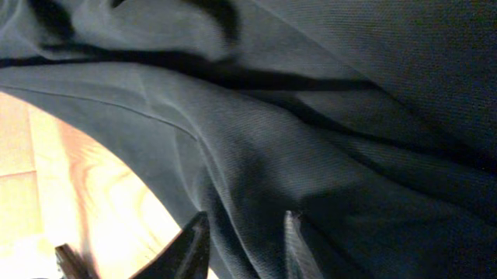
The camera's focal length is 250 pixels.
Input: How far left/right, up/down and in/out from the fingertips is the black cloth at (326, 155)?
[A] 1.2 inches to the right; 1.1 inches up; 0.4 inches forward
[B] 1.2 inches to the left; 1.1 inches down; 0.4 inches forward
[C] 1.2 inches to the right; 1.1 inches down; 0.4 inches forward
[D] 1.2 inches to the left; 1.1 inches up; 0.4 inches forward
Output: [A] 1.2 inches to the right; 1.1 inches up; 0.4 inches forward
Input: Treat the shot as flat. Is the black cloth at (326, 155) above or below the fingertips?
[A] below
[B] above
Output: [B] above
